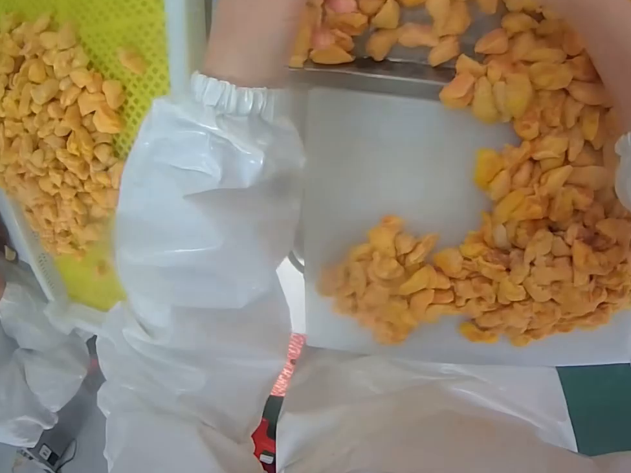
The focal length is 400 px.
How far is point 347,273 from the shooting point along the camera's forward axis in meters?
0.364

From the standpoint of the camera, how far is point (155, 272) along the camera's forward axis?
216 millimetres

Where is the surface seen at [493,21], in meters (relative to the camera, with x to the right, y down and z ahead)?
(0.134, -0.165, 0.251)

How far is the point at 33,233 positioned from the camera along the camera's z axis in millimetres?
493

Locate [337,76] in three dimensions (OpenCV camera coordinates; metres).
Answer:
(0.015, -0.127, 0.300)

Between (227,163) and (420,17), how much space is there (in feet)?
0.666

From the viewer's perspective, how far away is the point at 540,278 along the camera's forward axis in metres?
0.294

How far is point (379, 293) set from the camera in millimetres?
355

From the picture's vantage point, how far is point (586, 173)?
254 millimetres

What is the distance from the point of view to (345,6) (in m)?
0.196

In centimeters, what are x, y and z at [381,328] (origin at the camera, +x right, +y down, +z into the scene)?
(6.6, 9.7, 40.4)

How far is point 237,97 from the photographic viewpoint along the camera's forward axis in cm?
18.4

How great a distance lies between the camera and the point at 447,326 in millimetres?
416

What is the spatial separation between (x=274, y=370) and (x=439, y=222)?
0.605 feet
